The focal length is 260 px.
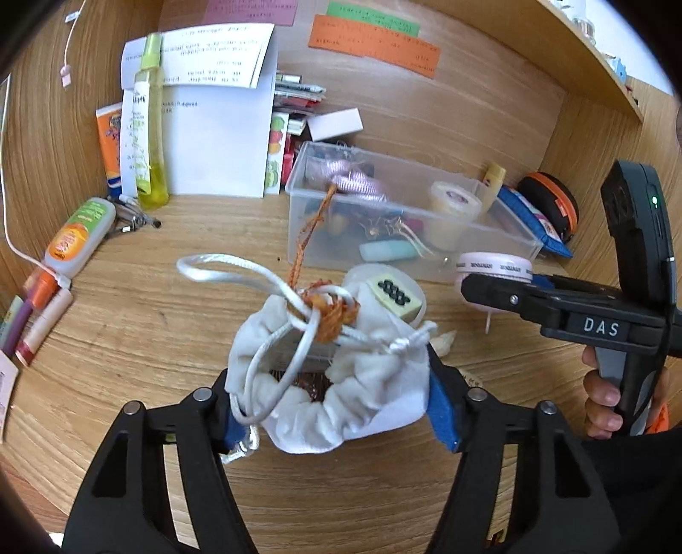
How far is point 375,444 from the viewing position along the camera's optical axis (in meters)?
0.129

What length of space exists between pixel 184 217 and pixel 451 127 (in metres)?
0.446

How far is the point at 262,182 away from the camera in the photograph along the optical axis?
0.305 metres

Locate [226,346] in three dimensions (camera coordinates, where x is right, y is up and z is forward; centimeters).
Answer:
(-7.6, -4.7, 15.8)

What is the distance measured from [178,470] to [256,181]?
0.308 metres

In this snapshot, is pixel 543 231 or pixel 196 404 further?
pixel 543 231

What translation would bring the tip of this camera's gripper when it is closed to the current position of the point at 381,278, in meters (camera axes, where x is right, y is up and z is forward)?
(0.027, 0.033, 0.040)

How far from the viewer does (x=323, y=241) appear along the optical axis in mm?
215

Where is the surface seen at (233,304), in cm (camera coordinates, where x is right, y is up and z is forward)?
(-8.1, -2.2, 18.5)

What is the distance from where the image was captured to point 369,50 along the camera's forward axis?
29.1 centimetres

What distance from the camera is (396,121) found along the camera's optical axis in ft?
1.240

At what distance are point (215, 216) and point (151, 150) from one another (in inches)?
4.67

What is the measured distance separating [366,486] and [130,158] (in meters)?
0.410

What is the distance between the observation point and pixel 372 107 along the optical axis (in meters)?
0.359

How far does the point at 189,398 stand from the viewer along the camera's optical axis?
68 millimetres

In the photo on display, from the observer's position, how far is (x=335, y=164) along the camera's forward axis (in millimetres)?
231

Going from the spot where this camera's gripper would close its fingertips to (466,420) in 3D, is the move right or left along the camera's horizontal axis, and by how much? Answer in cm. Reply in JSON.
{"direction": "right", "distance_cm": 3.9}

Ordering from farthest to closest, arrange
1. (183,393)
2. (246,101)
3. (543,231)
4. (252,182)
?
(543,231) → (252,182) → (246,101) → (183,393)

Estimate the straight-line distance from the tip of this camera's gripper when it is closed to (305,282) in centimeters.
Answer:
9.9

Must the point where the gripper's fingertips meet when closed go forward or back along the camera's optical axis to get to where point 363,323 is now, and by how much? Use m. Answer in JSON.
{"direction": "back", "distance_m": 0.035}

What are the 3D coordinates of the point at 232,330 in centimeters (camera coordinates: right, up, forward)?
(-7.5, -3.8, 16.9)

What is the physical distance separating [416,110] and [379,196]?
258mm

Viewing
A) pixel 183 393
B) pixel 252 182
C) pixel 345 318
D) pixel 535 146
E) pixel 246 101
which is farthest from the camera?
pixel 535 146

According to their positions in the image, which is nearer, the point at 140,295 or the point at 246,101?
the point at 140,295

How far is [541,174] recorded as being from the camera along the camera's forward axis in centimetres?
38.1

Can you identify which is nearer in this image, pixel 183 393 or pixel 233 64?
pixel 183 393

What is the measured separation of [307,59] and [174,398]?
0.440 metres
